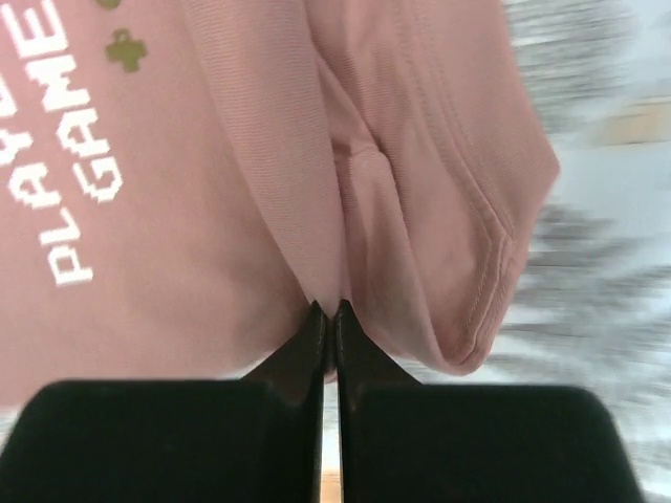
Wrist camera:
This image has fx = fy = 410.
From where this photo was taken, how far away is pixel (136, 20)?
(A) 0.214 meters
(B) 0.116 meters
B
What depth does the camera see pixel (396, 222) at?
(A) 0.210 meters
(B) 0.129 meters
B
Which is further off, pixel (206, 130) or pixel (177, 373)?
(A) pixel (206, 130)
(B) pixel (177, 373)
B
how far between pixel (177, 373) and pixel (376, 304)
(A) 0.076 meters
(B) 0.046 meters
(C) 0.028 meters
A
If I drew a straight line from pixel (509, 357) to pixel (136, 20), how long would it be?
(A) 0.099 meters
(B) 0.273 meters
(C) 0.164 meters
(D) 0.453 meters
C
